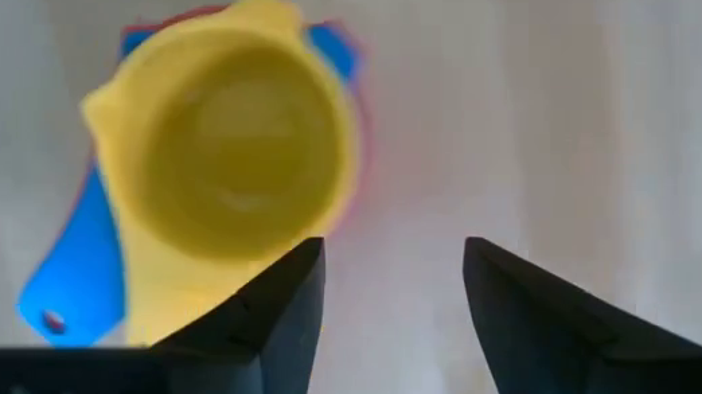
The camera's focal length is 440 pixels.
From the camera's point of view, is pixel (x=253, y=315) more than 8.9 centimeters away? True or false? false
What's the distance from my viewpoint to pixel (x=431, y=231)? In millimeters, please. ~194 millimeters
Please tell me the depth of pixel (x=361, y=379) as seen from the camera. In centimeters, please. ~20 centimeters
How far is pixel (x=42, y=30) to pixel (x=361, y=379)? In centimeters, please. ~20 centimeters
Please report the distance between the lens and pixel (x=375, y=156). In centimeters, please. ~19 centimeters
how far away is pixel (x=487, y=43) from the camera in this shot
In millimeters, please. ~183 millimeters
